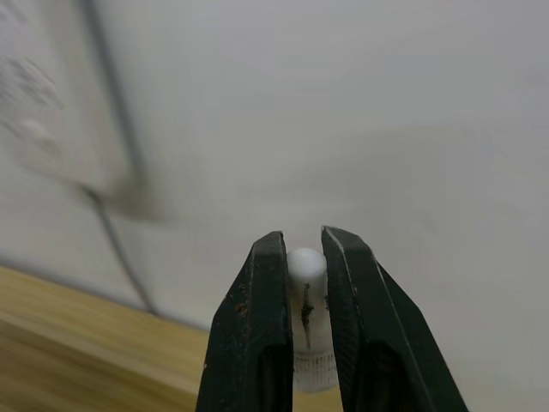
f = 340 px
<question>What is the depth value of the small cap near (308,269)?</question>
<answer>The depth is 8.5 centimeters.</answer>
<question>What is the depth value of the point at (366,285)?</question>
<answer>The depth is 7.0 centimeters.</answer>
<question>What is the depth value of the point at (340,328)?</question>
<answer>The depth is 7.0 centimeters.</answer>
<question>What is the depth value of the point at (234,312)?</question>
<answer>The depth is 6.8 centimeters.</answer>
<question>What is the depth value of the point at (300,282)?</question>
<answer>The depth is 8.5 centimeters.</answer>
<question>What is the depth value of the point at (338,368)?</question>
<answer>The depth is 7.2 centimeters.</answer>
